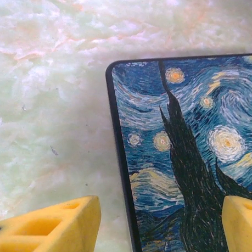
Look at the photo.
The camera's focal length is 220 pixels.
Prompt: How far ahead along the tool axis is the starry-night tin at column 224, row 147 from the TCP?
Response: 7 cm.

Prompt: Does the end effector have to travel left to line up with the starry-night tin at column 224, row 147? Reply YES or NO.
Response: NO.

